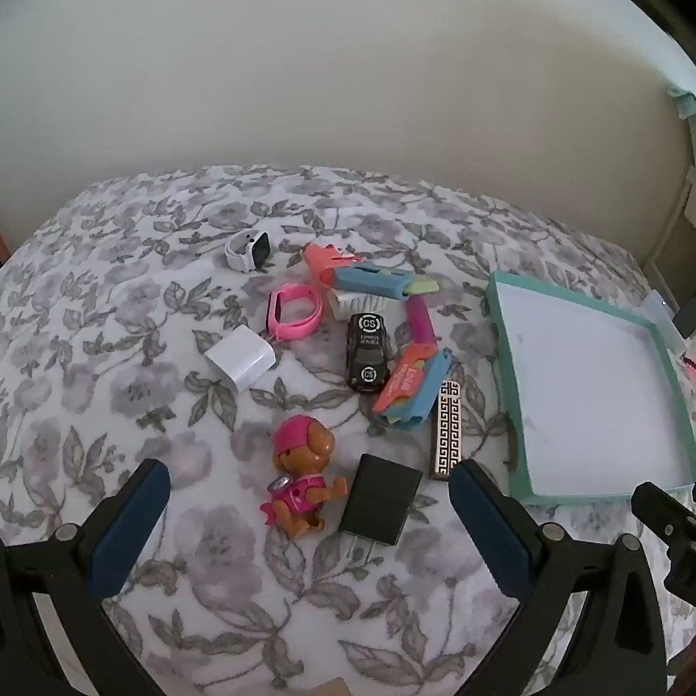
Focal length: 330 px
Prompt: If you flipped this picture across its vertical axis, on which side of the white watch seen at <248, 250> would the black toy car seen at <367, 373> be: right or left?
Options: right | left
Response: left

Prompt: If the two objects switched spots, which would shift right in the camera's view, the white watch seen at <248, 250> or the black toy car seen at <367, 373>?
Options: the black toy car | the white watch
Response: the white watch

